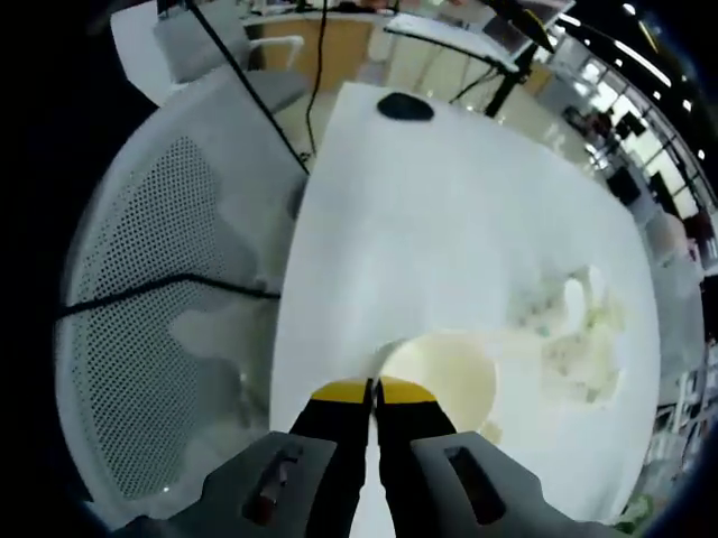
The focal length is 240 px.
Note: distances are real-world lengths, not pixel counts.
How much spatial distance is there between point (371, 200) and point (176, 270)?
21.5cm

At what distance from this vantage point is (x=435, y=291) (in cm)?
24.0

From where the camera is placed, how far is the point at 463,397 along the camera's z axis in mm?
103

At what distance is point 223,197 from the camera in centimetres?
16.6

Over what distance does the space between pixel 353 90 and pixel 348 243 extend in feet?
1.138

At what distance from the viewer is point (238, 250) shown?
19.2 cm

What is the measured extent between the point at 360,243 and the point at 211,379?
0.201 meters

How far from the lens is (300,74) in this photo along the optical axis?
798 millimetres

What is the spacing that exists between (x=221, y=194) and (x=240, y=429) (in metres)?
0.234

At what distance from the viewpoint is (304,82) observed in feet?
2.524

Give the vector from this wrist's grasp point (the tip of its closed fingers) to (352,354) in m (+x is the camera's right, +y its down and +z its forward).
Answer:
(-0.028, 0.018, 0.077)

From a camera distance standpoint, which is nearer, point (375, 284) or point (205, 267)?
point (205, 267)

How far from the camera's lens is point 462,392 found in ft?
0.340

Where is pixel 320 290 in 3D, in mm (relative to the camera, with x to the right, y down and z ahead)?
(-48, 17, 222)

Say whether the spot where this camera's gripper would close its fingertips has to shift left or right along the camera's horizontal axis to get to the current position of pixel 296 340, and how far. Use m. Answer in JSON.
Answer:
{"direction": "left", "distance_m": 0.078}

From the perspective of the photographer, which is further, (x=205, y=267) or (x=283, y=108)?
(x=283, y=108)

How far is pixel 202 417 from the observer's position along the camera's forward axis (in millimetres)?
145

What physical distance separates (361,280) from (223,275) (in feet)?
0.427

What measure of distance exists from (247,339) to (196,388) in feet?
0.245

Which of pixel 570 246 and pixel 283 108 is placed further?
pixel 283 108

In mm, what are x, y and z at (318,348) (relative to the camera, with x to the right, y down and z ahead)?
(-47, 68, 202)

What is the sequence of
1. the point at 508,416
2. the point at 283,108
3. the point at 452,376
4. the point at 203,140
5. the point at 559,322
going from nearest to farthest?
the point at 452,376, the point at 203,140, the point at 559,322, the point at 508,416, the point at 283,108

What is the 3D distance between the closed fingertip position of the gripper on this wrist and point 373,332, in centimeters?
8.8

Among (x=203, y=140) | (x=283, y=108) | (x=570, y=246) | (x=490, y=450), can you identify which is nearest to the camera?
(x=490, y=450)

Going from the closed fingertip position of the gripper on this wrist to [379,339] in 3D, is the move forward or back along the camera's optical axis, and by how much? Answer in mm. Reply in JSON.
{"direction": "forward", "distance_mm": 86}

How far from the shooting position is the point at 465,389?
0.104 m

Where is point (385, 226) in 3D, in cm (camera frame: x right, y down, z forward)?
(1.6, -5.0, 25.8)
